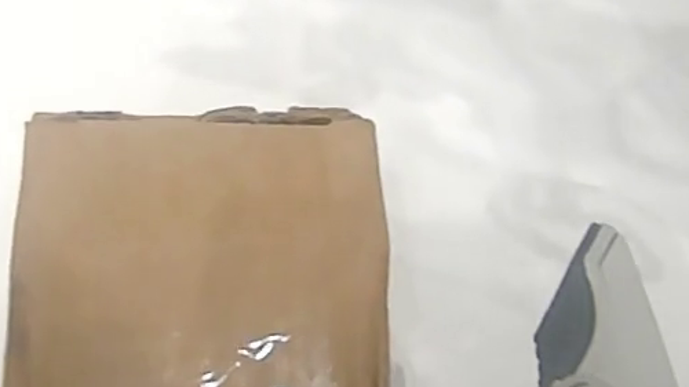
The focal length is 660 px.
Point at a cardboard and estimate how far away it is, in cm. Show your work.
Location: (200, 272)
Edges: (10, 306), (386, 306)
Size in pixels = 386 - 10 = 376 px
Physical size: about 7.7 cm
Depth = focal length * physical size / size in pixels = 660 * 7.7 / 376 = 13.5 cm
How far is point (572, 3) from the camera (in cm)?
28.4
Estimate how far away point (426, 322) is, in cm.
21.9
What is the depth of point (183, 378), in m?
0.128
